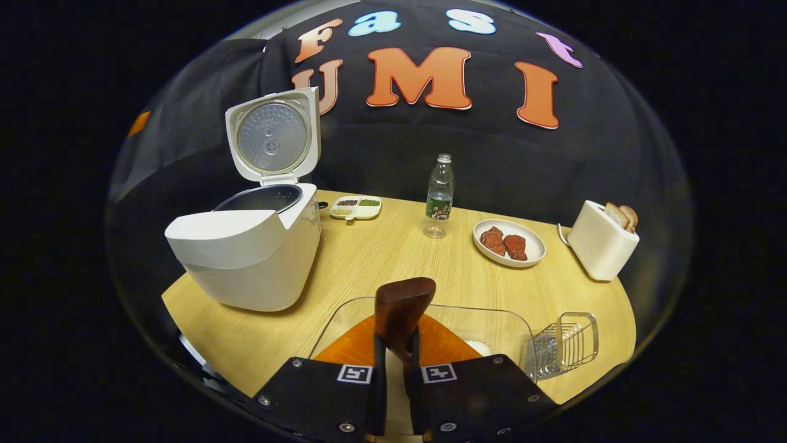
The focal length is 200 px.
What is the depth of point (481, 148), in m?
0.573
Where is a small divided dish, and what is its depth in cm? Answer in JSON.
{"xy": [345, 211], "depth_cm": 61.4}
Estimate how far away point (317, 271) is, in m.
0.375
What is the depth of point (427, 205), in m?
0.489
